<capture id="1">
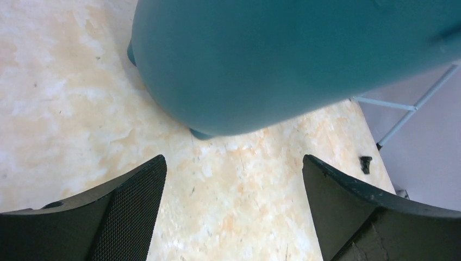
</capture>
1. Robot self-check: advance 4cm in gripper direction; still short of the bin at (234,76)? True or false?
True
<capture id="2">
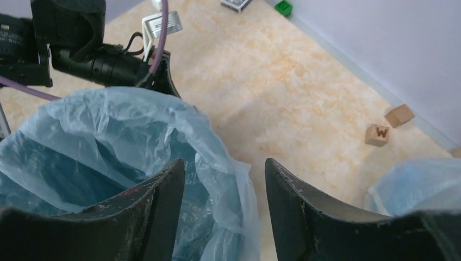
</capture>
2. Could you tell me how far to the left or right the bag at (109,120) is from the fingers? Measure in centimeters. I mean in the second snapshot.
Left 11.1cm
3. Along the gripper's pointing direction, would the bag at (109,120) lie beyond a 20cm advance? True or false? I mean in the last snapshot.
False
